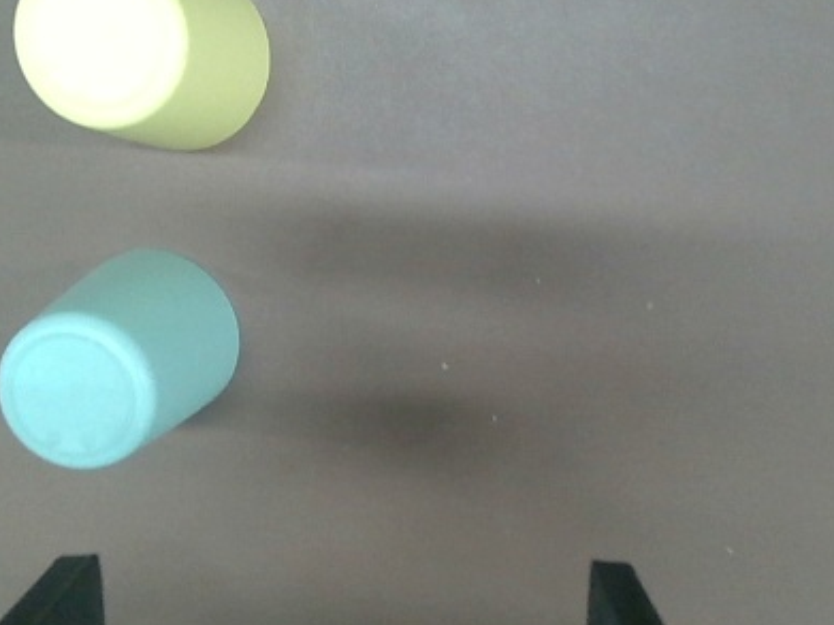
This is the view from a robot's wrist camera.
The breadth of the light blue cup seen at x=131, y=353 is about 0.062 meters.
Taking depth into account, the light blue cup seen at x=131, y=353 and the yellow cup seen at x=143, y=47 are 0.100 meters apart.
The real-world length of the light blue cup seen at x=131, y=353 comes to approximately 0.099 meters.
